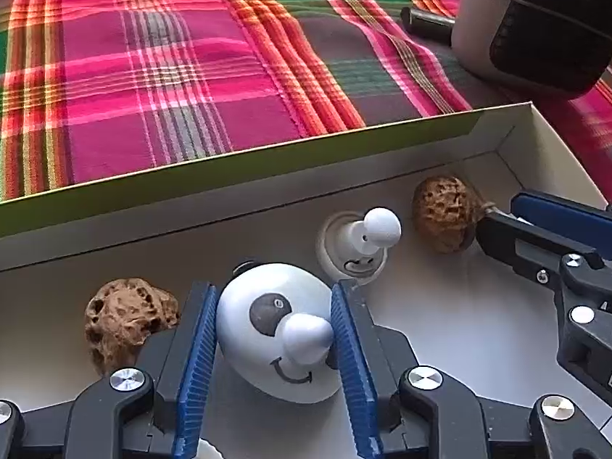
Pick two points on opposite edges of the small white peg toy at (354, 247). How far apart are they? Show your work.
Physical size ≈ 2.6 cm
Edges: (317, 252), (397, 242)
Apparent size = √((397 - 317)² + (252 - 242)²) = 81 px
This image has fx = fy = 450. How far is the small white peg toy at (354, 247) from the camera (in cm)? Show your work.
Distance = focal length · physical size / apparent size = 450 · 2.6 / 81 = 14.4 cm
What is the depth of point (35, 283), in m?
0.128
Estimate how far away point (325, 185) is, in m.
0.164
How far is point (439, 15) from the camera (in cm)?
26.8
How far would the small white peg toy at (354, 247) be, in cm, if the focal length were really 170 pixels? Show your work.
Distance = focal length · physical size / apparent size = 170 · 2.6 / 81 = 5.5 cm
